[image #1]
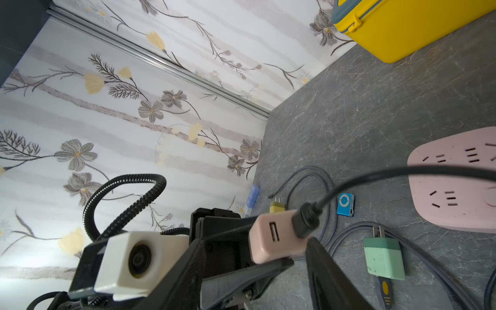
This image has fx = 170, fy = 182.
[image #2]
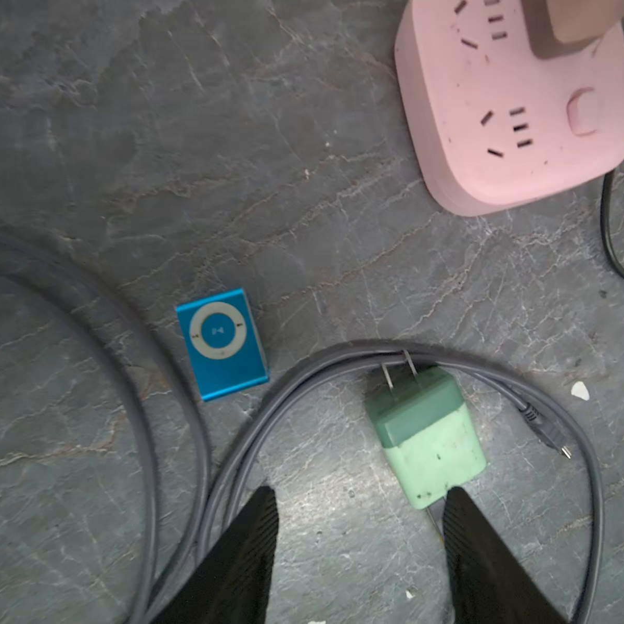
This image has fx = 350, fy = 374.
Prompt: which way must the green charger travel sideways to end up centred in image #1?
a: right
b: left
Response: b: left

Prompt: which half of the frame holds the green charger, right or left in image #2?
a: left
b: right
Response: b: right

